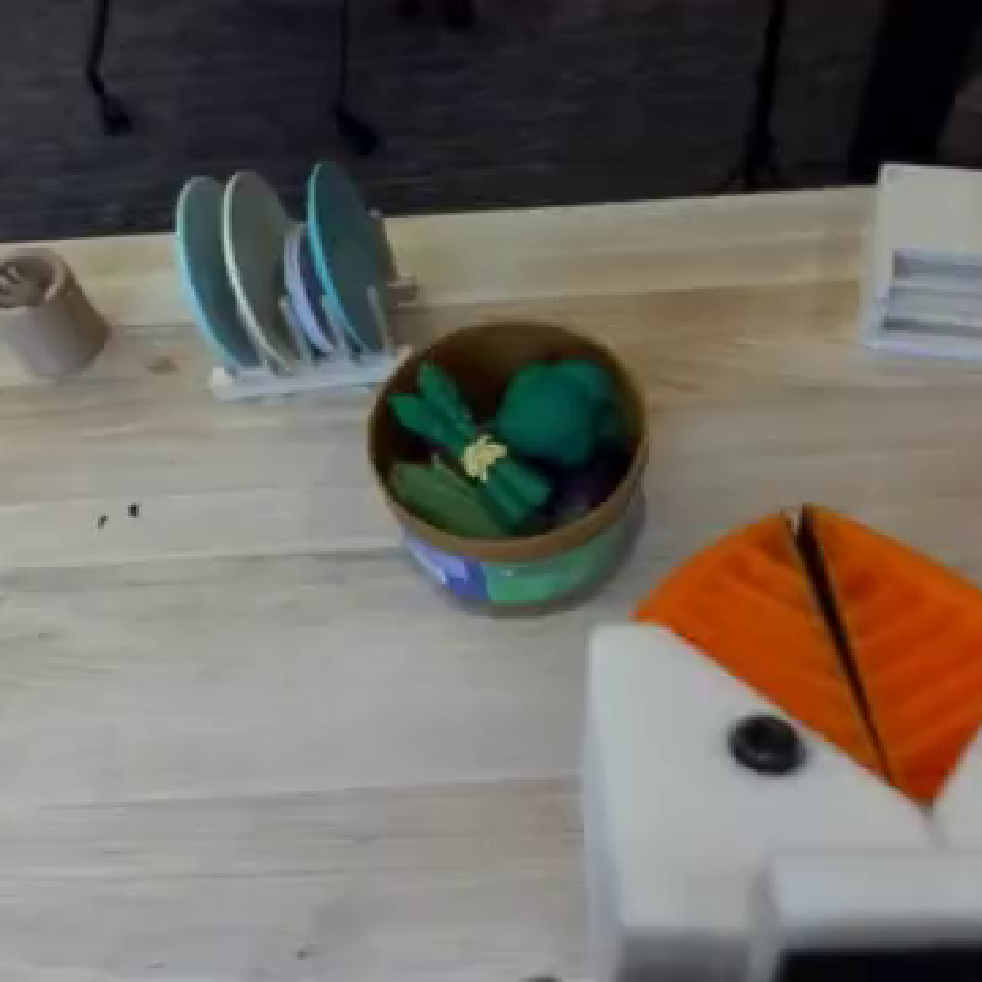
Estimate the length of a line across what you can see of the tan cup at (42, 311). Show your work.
True size: about 5.7 cm
Edges: (6, 341), (78, 283)
Apparent size = sqrt((78 - 6)^2 + (341 - 283)^2) = 92 px
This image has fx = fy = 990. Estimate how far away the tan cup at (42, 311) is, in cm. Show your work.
Distance from the camera = focal length * true size / apparent size = 990 * 5.7 / 92 = 61.3 cm
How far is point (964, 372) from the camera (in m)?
0.61
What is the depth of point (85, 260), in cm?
71.0
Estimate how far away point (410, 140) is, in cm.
209.0
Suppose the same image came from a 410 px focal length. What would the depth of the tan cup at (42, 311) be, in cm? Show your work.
Distance from the camera = focal length * true size / apparent size = 410 * 5.7 / 92 = 25.4 cm
